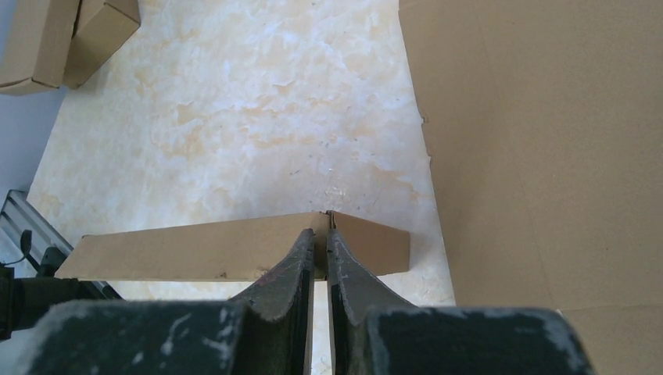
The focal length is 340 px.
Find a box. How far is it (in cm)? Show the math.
Position in the image: (228, 250)
Edges: (231, 221), (234, 280)
Apparent size = √((234 - 231)² + (280 - 221)²) = 59 px
Physical size ≈ 3.1 cm
Depth = focal length × physical size / apparent size = 340 × 3.1 / 59 = 17.9 cm
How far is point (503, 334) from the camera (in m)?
0.03
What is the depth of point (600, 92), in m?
0.22
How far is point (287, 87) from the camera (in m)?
0.35
